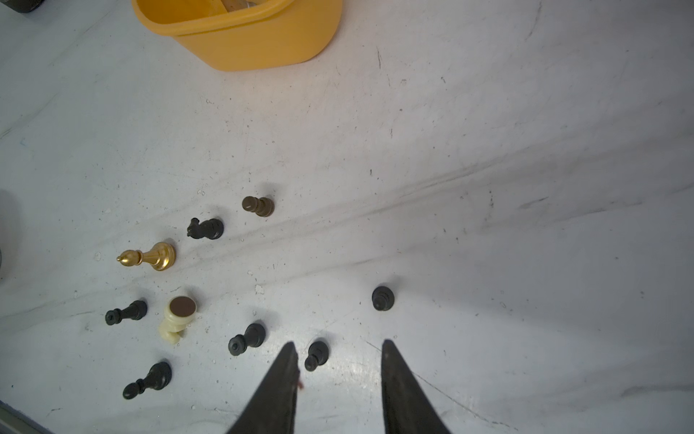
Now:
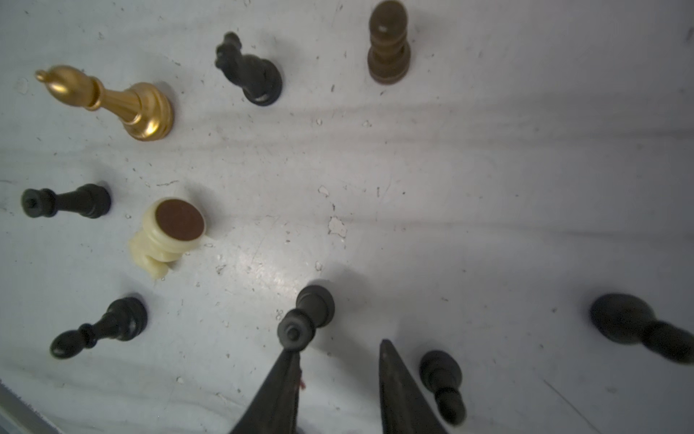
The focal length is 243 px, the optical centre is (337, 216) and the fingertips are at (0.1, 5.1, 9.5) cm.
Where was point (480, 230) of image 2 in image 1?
[320, 273]
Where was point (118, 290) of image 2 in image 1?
[154, 359]
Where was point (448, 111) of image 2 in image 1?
[294, 222]
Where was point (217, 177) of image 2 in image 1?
[199, 279]
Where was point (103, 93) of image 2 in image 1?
[142, 255]
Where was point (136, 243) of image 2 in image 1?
[162, 327]
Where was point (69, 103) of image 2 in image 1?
[128, 265]
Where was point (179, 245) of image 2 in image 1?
[183, 319]
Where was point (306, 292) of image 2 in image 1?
[248, 328]
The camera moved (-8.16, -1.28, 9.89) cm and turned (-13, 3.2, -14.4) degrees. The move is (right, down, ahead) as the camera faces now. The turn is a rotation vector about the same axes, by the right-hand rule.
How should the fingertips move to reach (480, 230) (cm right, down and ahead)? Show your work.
In image 1: (320, 273)
Lens distortion: small
Without the rotation = (320, 273) rotated by (13, -3.2, 14.4) degrees = (300, 210)
Shift in x = 300 − 480 = -180 px
Pixels from centre = 300 − 337 = -37 px
Depth = (focal length × move right − pixels from centre × move ahead) ÷ shift = (243 × (-8.16) − (-37) × 9.89) ÷ (-180) = (-1982.88 − (-365.93)) ÷ (-180) = -1616.95 ÷ (-180) = 9.0 cm
Right of the camera = (x − centre x) × depth ÷ focal length = (480 − 337) × 9.0 ÷ 243 = 5.3 cm
Down from the camera = (y − centre y) × depth ÷ focal length = (230 − 216) × 9.0 ÷ 243 = 0.5 cm
From the fingertips = (right, down, depth) − fingertips = (5.3, 0.5, 9.0) − (0.1, 5.1, 9.5) = (5.2, -4.6, -0.5) cm
Between the fingers? no
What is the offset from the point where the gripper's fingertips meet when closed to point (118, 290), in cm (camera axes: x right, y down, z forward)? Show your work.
In image 1: (154, 359)
Lens distortion: small, but non-square pixels can throw off triangulation
Depth by eye ≈ 13.2 cm
Right of the camera ≈ -11.9 cm
Down from the camera ≈ 3.7 cm
From the fingertips = (right, down, depth) − fingertips = (-11.9, 3.7, 13.2) − (0.1, 5.1, 9.5) = (-12.0, -1.4, 3.7) cm
Between the fingers? no
